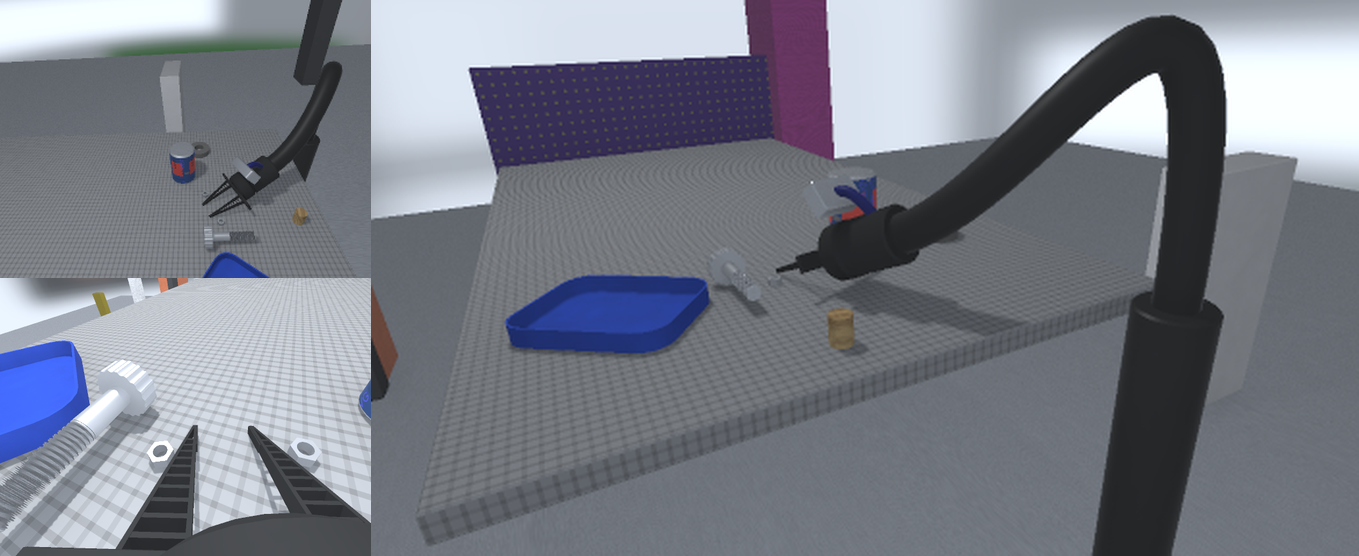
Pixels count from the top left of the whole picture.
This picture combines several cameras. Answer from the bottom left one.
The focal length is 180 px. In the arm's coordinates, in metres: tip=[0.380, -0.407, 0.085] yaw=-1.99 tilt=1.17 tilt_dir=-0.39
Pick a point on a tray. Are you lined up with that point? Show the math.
Tray: pixel (34, 396)
Going straight down, the gripper lands at: (222, 432)
Gap right in the image ≈ -0.199 m
Gap up in the image ≈ 0.055 m
Image right, in the arm's axes = (cos(yaw), sin(yaw)) = (cos(-1.99), sin(-1.99)) = (-0.407, -0.913)
Image up, in the arm's axes = (-sin(yaw), cos(yaw)) = (0.913, -0.407)
Move = gap right × image right + gap up × image up = -0.199 × (-0.407, -0.913) + 0.055 × (0.913, -0.407) = (0.131, 0.159) m
Goal = tip + move = (0.380, -0.407) + (0.131, 0.159) = (0.511, -0.248) m
Length of the move = √(0.131² + 0.159²) = 0.206 m
Lined up (within 0.02 m)? 0.206 ≥ 0.02, so no
